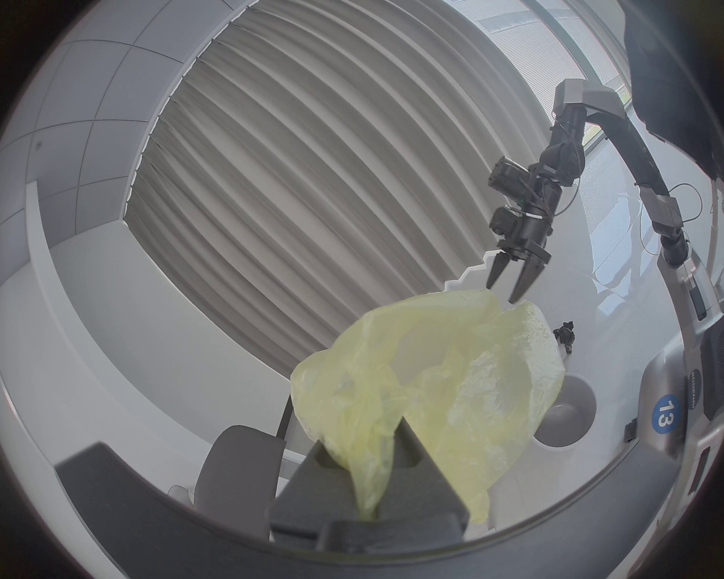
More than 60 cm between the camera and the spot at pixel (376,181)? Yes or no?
yes
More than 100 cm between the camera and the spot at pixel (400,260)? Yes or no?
yes
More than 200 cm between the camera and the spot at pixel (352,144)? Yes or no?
no
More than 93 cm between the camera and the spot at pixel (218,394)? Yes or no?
yes
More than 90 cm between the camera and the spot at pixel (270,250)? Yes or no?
yes
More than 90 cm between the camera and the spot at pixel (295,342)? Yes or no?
yes
